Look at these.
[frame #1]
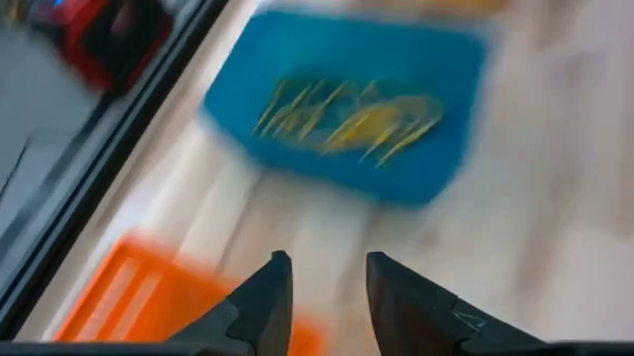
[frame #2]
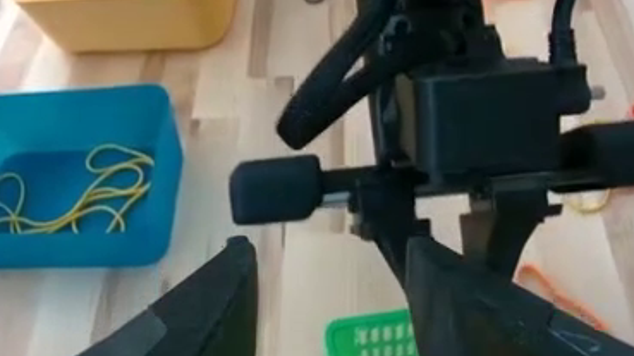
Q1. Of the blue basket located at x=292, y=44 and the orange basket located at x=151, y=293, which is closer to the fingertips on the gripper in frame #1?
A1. the orange basket

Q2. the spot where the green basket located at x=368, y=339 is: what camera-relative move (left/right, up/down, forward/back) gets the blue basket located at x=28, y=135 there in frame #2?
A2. 10.4 in right, then 5.0 in down, then 5.6 in back

